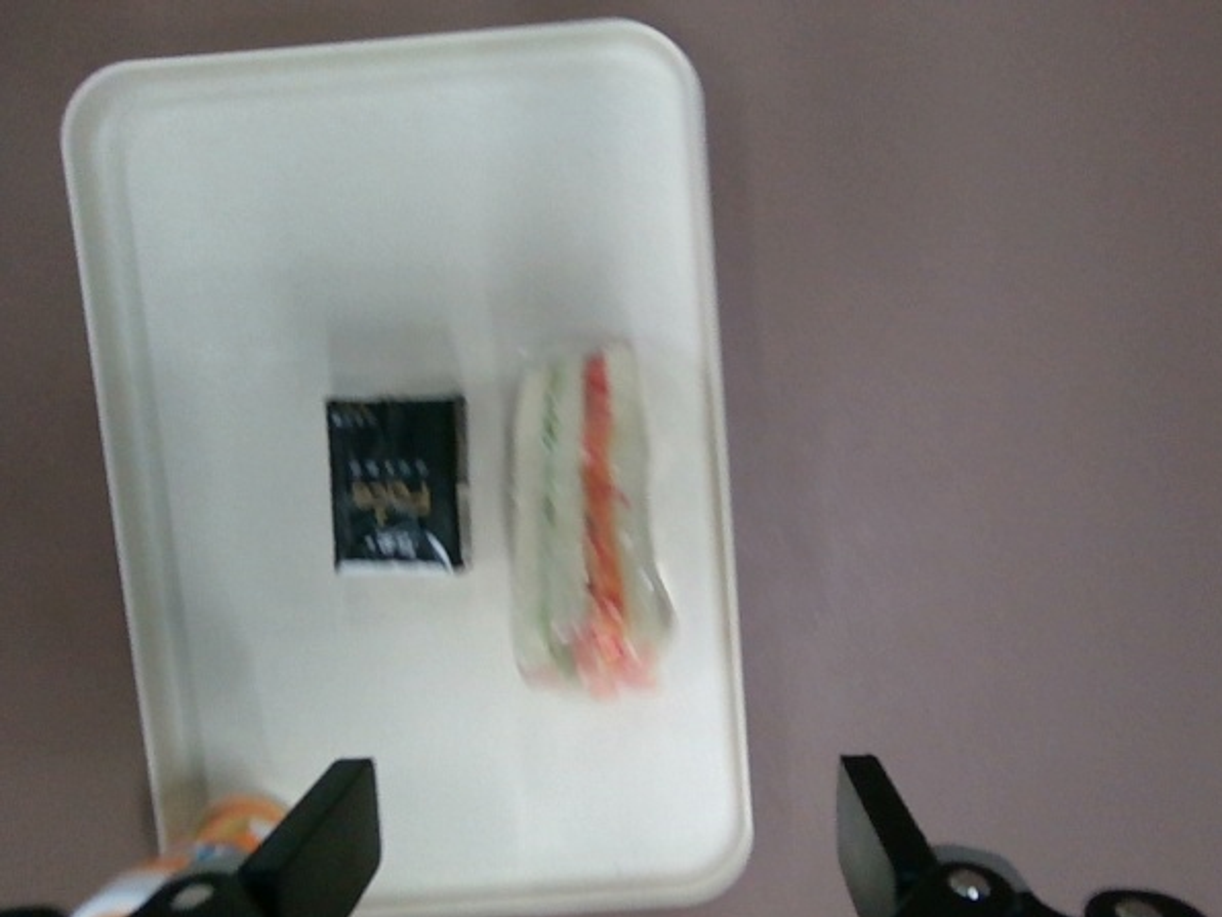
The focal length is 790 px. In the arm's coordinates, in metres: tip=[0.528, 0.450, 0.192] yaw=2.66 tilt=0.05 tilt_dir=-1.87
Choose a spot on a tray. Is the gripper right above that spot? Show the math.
Tray: pixel (413, 214)
Spot straight below the gripper: (648, 584)
Gap right in the image ≈ -0.098 m
Gap up in the image ≈ 0.160 m
Image right, in the arm's axes = (cos(yaw), sin(yaw)) = (cos(2.66), sin(2.66)) = (-0.886, 0.463)
Image up, in the arm's axes = (-sin(yaw), cos(yaw)) = (-0.463, -0.886)
Move = gap right × image right + gap up × image up = -0.098 × (-0.886, 0.463) + 0.160 × (-0.463, -0.886) = (0.013, -0.187) m
Goal = tip + move = (0.528, 0.450) + (0.013, -0.187) = (0.541, 0.263) m
Distance to move = √(0.013² + (-0.187)²) = 0.187 m
Lined up (within 0.02 m)? 0.187 ≥ 0.02, so no
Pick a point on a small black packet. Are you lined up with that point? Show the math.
Small black packet: pixel (398, 466)
Spot straight below the gripper: (648, 584)
Gap right in the image ≈ -0.099 m
Gap up in the image ≈ 0.052 m
Image right, in the arm's axes = (cos(yaw), sin(yaw)) = (cos(2.66), sin(2.66)) = (-0.886, 0.463)
Image up, in the arm's axes = (-sin(yaw), cos(yaw)) = (-0.463, -0.886)
Move = gap right × image right + gap up × image up = -0.099 × (-0.886, 0.463) + 0.052 × (-0.463, -0.886) = (0.064, -0.092) m
Goal = tip + move = (0.528, 0.450) + (0.064, -0.092) = (0.592, 0.358) m
Distance to move = √(0.064² + (-0.092)²) = 0.112 m
Lined up (within 0.02 m)? 0.112 ≥ 0.02, so no
